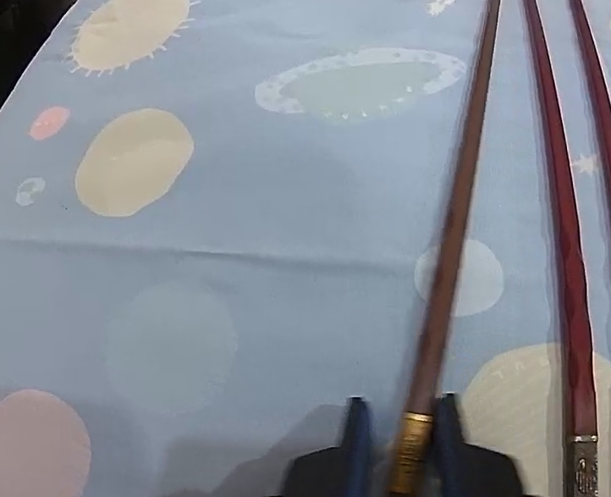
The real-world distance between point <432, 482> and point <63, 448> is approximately 4 in.
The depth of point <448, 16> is 8 in.
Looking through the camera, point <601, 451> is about 4 in away.
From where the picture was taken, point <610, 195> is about 6 in away.
